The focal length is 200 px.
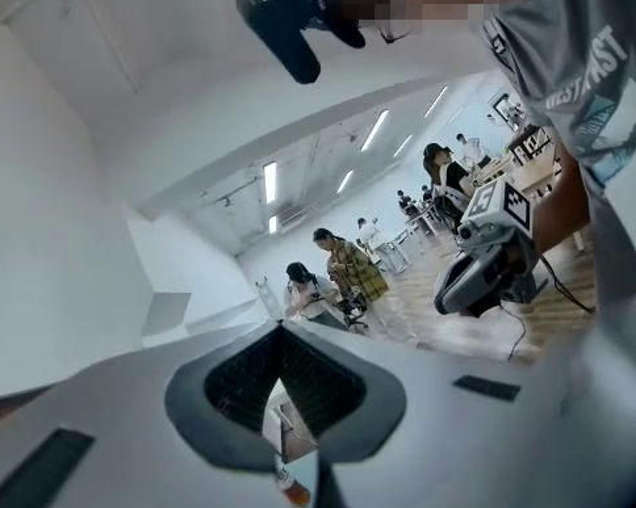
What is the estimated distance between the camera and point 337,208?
18.028ft

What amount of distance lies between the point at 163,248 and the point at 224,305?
4.465 ft

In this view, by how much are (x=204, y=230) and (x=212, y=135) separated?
2.950 metres

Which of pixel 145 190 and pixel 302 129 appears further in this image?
pixel 302 129

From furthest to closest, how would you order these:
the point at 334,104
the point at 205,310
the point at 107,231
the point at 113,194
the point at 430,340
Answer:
the point at 430,340, the point at 205,310, the point at 334,104, the point at 113,194, the point at 107,231

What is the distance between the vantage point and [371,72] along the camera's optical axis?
1.335 m

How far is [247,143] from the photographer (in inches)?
39.27

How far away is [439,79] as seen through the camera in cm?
170.1

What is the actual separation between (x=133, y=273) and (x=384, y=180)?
628.8 centimetres

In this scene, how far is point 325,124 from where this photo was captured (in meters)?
1.297

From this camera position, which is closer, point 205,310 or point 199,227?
point 205,310

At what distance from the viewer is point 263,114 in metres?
1.049

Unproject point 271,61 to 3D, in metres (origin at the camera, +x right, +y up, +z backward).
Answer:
(-0.312, 1.561, -1.141)

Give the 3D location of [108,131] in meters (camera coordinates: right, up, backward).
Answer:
(-1.474, 0.849, -0.769)

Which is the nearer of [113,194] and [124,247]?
[124,247]

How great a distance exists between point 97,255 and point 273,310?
4.744 metres

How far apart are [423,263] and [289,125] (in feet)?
13.754

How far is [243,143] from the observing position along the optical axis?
0.992 metres

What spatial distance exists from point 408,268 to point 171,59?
5.458m

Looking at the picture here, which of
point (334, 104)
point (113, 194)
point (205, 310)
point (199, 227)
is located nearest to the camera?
point (113, 194)

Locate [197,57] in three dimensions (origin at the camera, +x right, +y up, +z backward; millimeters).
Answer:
(-942, 1651, -982)

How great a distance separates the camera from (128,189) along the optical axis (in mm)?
798

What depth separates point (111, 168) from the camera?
77.2 centimetres
